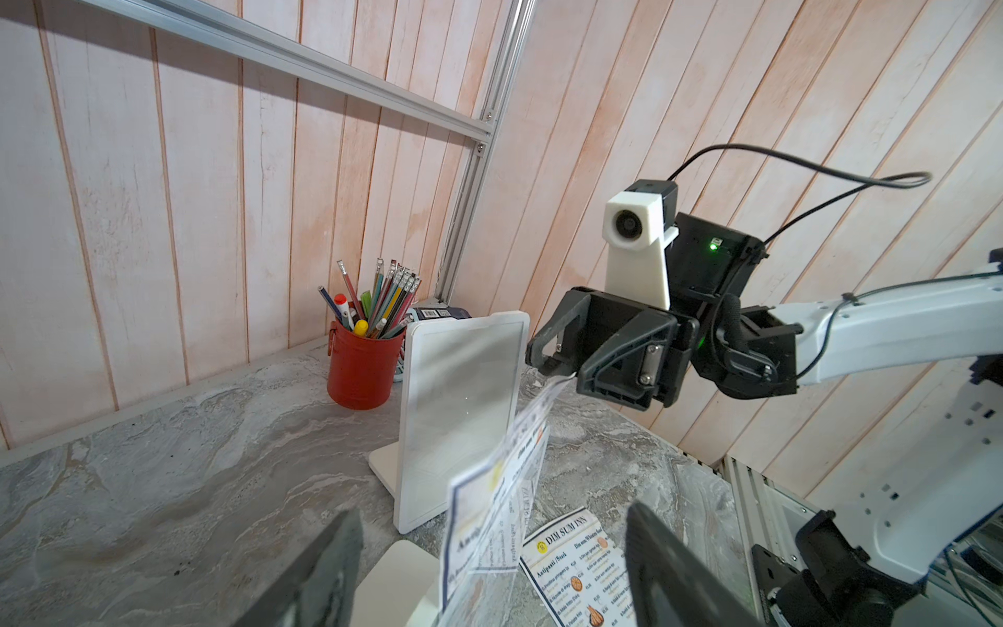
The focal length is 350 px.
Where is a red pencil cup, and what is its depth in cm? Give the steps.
Location: (363, 360)
Opposite edges: (331, 362), (393, 374)
Apparent span = sqrt((393 - 331)^2 + (374 - 362)^2) = 63 px
Actual span: about 8.3 cm
Depth = focal length * actual span / apparent span = 350 * 8.3 / 63 = 46.1 cm
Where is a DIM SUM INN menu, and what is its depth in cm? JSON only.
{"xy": [572, 562], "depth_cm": 40.9}
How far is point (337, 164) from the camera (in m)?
0.523
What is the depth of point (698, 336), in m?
0.276
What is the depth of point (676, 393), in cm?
24.2
